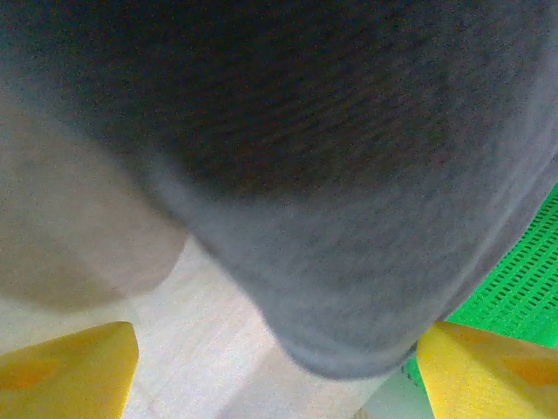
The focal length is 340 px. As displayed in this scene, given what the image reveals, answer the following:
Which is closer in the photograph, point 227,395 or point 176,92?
point 176,92

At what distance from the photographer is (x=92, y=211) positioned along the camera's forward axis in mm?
71

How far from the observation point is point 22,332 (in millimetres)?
76

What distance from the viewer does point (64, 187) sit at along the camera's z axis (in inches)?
2.56

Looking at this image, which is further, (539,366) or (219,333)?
(219,333)

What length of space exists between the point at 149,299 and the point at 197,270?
0.016 m

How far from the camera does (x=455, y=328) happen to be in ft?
0.272

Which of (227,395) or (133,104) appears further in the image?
(227,395)

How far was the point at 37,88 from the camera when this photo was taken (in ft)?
0.177

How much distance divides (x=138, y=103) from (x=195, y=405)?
0.137 m

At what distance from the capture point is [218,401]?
16.3 centimetres

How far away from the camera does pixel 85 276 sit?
79mm

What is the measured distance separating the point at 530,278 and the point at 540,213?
0.326 feet

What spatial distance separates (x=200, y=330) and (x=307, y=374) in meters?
0.136

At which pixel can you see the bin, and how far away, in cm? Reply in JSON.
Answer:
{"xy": [514, 279], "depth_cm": 36.0}

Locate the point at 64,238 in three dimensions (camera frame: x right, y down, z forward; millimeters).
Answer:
(-44, 6, 71)

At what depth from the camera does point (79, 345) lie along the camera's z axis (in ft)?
0.250

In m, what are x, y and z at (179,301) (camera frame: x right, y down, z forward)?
(-0.029, 0.028, 0.105)

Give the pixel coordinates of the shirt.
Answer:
[332,174]
